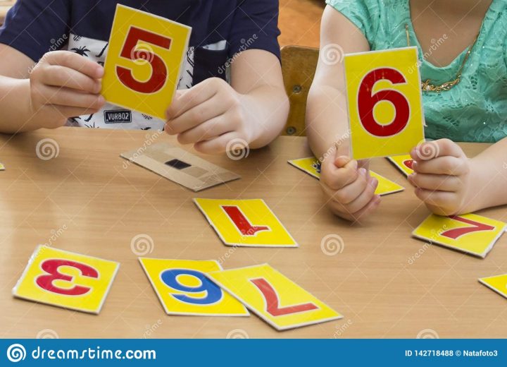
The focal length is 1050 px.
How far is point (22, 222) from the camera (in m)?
0.992
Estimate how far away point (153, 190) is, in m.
1.082
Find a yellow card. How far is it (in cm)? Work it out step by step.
Location: (274, 296)
Endpoints: (210, 272), (341, 317)
Size in the image = sqrt((341 - 210)^2 + (317 - 272)^2) = 139 px
True size ≈ 12.0 cm
Depth = focal length * true size / size in the image = 1050 * 12.0 / 139 = 90.6 cm
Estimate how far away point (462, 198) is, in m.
1.076
